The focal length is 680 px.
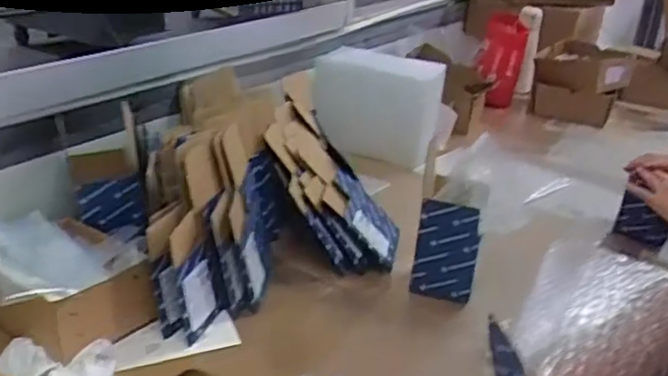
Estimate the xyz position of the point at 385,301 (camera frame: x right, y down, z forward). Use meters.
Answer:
(0.077, 0.169, 1.017)

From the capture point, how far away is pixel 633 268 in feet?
2.04

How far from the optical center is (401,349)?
0.90m

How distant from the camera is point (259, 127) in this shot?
1085 millimetres

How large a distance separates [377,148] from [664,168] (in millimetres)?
609

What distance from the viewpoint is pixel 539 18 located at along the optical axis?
6.776 feet

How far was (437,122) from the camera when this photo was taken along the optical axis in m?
1.55

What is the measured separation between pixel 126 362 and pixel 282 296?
0.25 meters

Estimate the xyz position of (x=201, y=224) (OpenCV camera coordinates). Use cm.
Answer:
(-17.5, 4.8, 89.5)

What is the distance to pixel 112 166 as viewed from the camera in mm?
1051

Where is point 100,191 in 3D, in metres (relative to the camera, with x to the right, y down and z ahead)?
(-0.329, 0.004, 0.959)

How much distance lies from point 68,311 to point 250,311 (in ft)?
0.85

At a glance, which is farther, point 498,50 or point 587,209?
point 498,50

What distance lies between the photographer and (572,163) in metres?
1.75

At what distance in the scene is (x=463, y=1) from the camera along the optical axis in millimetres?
2222

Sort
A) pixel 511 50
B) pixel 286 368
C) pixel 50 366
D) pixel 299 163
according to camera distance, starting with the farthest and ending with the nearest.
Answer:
pixel 511 50 > pixel 299 163 > pixel 286 368 > pixel 50 366

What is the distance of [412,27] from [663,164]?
3.026ft

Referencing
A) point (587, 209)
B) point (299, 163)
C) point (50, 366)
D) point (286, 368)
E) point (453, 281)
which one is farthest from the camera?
point (587, 209)

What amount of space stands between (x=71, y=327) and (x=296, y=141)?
494 mm

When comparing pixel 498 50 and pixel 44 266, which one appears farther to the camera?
pixel 498 50

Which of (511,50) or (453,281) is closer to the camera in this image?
(453,281)

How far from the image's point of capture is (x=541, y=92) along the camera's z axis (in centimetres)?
209.5

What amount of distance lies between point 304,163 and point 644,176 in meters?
0.64
